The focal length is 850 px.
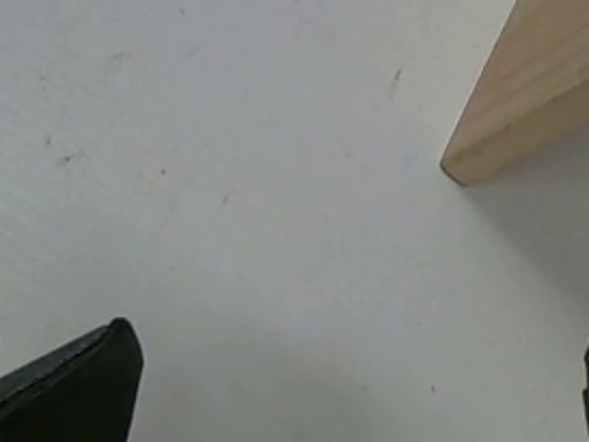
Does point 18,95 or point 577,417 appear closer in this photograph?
point 18,95

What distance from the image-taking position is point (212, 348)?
265 mm

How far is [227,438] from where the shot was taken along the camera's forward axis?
0.846ft

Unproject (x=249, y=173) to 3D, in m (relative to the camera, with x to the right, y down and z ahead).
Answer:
(-0.015, -0.016, 0.290)

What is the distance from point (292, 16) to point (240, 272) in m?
0.10

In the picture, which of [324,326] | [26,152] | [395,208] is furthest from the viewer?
[395,208]

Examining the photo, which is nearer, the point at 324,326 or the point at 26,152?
the point at 26,152

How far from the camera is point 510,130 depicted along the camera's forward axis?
29.7cm

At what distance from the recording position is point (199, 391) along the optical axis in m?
0.26

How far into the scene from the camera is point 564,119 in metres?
0.28

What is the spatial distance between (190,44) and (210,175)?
0.156ft

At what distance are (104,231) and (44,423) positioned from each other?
0.15m

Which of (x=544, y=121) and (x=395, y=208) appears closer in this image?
(x=544, y=121)

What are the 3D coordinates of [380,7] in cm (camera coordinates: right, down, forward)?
(3.5, -8.6, 34.1)

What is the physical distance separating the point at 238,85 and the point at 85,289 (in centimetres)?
9.1

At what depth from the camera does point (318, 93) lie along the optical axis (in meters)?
0.31

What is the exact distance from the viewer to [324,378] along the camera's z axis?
0.915ft

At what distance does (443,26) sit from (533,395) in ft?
0.52

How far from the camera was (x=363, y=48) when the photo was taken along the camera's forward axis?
0.33 meters

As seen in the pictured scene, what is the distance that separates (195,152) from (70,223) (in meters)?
0.05

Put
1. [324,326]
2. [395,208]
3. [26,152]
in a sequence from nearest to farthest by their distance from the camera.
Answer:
[26,152] → [324,326] → [395,208]

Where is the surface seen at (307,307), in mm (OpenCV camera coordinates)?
(5, 29, 284)

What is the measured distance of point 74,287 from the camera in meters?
0.25
